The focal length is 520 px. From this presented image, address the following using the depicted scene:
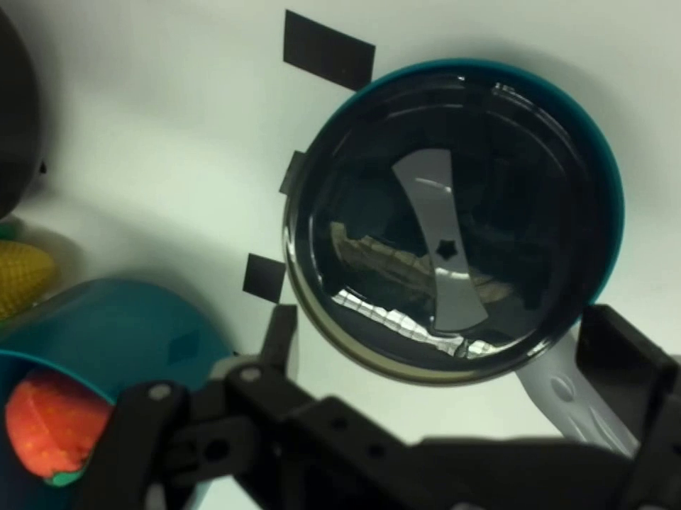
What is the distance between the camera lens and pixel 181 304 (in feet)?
0.768

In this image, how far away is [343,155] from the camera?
7.10 inches

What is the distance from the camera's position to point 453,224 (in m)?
0.180

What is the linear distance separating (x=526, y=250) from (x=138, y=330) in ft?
0.485

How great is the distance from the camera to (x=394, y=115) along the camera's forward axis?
174mm

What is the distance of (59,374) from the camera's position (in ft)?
0.761

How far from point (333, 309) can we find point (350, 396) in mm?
67

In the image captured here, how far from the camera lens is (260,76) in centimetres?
20.4

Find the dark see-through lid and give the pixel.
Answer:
(503, 227)

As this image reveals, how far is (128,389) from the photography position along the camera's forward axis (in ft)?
0.356

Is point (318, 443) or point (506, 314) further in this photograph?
point (506, 314)

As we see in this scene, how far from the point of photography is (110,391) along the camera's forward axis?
16.9 centimetres

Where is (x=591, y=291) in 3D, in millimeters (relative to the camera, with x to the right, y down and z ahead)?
(86, 13, 180)

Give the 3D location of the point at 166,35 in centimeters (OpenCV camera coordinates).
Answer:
(-6.9, -8.7, 20.5)

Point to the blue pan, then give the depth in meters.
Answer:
(612, 183), 0.168 meters

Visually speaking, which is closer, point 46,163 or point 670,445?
point 670,445

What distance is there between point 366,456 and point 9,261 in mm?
206

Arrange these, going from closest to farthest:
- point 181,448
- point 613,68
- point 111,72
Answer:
point 181,448
point 613,68
point 111,72

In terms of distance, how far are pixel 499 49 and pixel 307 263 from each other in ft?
0.338
